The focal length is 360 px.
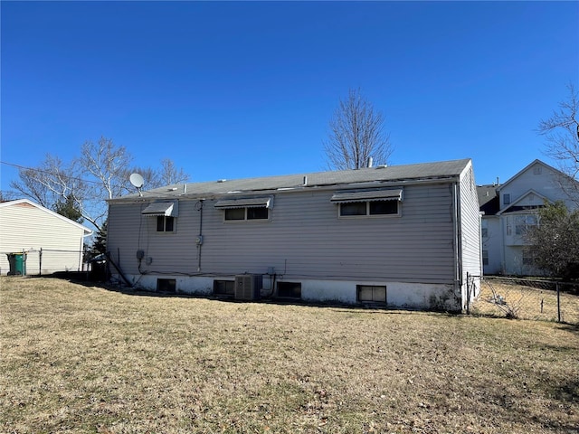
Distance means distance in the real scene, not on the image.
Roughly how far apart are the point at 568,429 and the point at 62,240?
24474mm

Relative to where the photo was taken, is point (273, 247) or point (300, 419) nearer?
point (300, 419)

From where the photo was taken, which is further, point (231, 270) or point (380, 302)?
point (231, 270)

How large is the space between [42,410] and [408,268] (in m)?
8.49

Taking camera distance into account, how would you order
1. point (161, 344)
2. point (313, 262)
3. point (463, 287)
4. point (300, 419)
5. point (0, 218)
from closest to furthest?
point (300, 419), point (161, 344), point (463, 287), point (313, 262), point (0, 218)

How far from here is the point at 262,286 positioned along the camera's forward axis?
11539 millimetres

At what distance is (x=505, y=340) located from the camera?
615 cm

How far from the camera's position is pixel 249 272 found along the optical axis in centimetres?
1176

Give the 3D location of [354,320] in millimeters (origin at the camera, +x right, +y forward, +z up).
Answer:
(1385, 7770, -2218)

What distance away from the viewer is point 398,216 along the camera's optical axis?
32.7ft

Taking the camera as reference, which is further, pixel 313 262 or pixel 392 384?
pixel 313 262

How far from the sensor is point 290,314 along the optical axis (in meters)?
8.52

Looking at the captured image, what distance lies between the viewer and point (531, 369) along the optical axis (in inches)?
184

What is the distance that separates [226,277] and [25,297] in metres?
5.55

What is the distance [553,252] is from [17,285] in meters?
22.8

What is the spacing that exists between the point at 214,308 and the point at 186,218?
4.67 metres

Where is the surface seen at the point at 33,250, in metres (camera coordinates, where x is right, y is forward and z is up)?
(-14.12, 19.97, -1.82)

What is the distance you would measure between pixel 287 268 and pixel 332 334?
5.04 metres

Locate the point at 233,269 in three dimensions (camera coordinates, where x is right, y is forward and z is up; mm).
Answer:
(-1838, 11984, -1748)

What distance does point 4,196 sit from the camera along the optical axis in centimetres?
3241

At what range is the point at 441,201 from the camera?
957 cm

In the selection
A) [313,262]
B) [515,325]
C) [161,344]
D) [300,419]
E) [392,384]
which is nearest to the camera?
[300,419]

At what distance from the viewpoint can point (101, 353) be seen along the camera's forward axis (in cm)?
510
